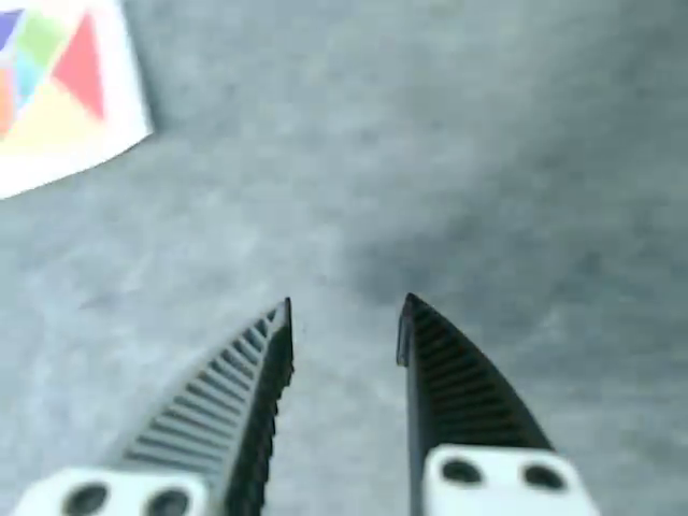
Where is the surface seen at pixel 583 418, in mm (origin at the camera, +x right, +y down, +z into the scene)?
(68, 44, 137)

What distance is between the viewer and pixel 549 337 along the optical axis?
0.137 metres

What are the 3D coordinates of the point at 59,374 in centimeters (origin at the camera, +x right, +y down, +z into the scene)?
(-10.0, 4.0, 17.2)

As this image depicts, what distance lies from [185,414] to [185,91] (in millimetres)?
102

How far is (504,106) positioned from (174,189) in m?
0.101

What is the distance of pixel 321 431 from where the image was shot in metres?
0.153

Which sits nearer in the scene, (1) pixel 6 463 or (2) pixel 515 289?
(2) pixel 515 289

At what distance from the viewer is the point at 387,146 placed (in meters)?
0.138

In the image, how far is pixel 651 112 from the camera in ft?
0.410

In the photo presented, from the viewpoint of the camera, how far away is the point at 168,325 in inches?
6.30

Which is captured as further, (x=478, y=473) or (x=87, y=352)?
(x=87, y=352)

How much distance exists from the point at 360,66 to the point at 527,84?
0.148ft

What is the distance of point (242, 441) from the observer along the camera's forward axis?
0.273 feet

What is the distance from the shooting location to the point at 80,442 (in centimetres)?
17.3

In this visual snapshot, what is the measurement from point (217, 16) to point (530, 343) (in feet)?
0.430

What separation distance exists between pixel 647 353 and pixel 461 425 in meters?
0.076

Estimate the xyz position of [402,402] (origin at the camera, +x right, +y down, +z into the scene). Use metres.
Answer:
(0.018, 0.043, 0.147)

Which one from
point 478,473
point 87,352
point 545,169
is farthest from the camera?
point 87,352

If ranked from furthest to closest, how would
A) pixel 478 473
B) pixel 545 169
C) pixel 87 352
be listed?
pixel 87 352 → pixel 545 169 → pixel 478 473

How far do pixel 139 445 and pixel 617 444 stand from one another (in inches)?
4.92

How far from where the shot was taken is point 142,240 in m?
0.159

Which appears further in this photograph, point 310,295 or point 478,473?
point 310,295

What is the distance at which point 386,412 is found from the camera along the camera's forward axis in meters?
0.148
